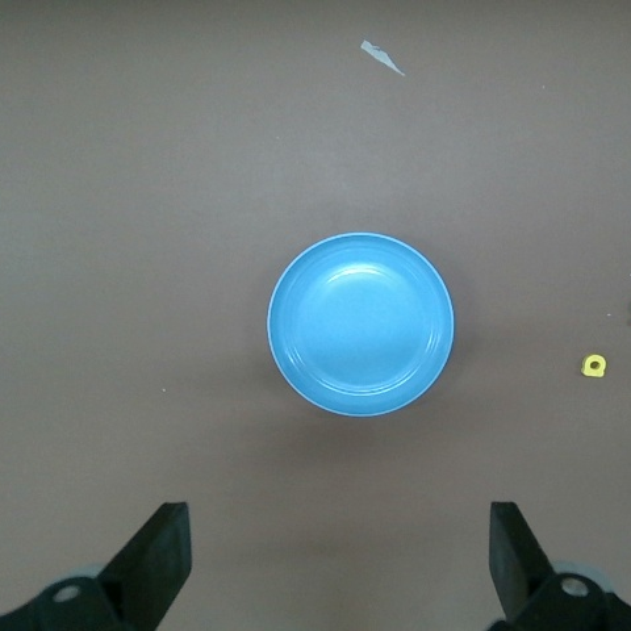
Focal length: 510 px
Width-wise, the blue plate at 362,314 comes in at 8 inches.
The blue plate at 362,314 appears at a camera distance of 22 inches.
